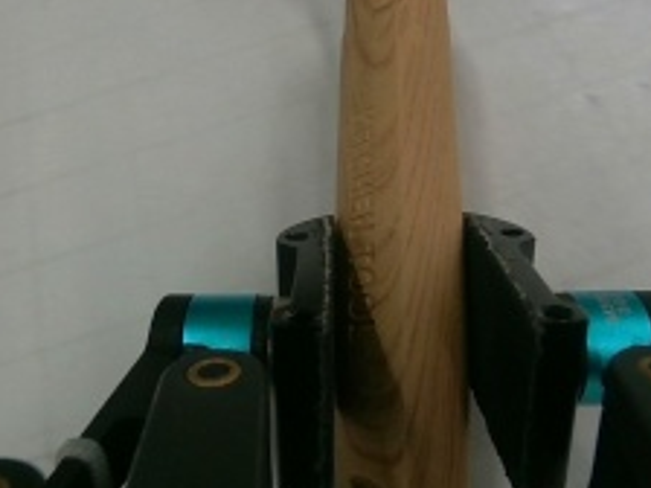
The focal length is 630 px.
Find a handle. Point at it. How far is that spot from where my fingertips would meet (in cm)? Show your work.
Where the fingertips would meet: pixel (383, 283), depth ≈ 11.2 cm
Handle: pixel (399, 196), depth ≈ 9.2 cm
Ahead = object depth - fingertip depth = 9.2 - 11.2 = -2.0 cm
Right of the fingertips ≈ 0.1 cm
Down from the fingertips ≈ -1.4 cm
Straight-line distance = √(ahead² + right² + down²) = √((-2.0)² + 0.1² + (-1.4)²) = 2.4 cm
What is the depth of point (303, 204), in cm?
12.8
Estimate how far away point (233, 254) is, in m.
0.126
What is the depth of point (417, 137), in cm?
9.7
